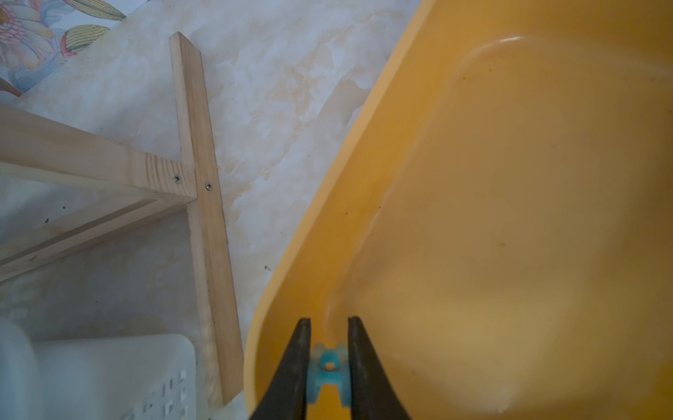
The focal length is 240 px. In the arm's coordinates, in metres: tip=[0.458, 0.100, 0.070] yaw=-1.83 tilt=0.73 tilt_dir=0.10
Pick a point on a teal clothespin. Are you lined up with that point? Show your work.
Teal clothespin: pixel (330, 374)
Where the gripper would land if it went straight down: (330, 335)
Gap right in the image ~ 0.005 m
Gap up in the image ~ -0.005 m
Image right, in the arm's axes = (cos(yaw), sin(yaw)) = (cos(-1.83), sin(-1.83)) = (-0.256, -0.967)
Image up, in the arm's axes = (-sin(yaw), cos(yaw)) = (0.967, -0.256)
Move = gap right * image right + gap up * image up = 0.005 * (-0.256, -0.967) + (-0.005) * (0.967, -0.256) = (-0.006, -0.004) m
Goal = tip + move = (0.458, 0.100) + (-0.006, -0.004) = (0.452, 0.096) m
Distance to move = sqrt((-0.006)**2 + (-0.004)**2) = 0.007 m
Lined up (within 0.02 m)? 0.007 < 0.02, so yes
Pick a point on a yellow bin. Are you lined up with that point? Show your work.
Yellow bin: pixel (509, 218)
Where the gripper would land if it went straight down: (330, 335)
Gap right in the image ~ 0.085 m
Gap up in the image ~ 0.049 m
Image right, in the arm's axes = (cos(yaw), sin(yaw)) = (cos(-1.83), sin(-1.83)) = (-0.256, -0.967)
Image up, in the arm's axes = (-sin(yaw), cos(yaw)) = (0.967, -0.256)
Move = gap right * image right + gap up * image up = 0.085 * (-0.256, -0.967) + 0.049 * (0.967, -0.256) = (0.026, -0.095) m
Goal = tip + move = (0.458, 0.100) + (0.026, -0.095) = (0.484, 0.005) m
Distance to move = sqrt(0.026**2 + (-0.095)**2) = 0.098 m
Lined up (within 0.02 m)? 0.098 >= 0.02, so no
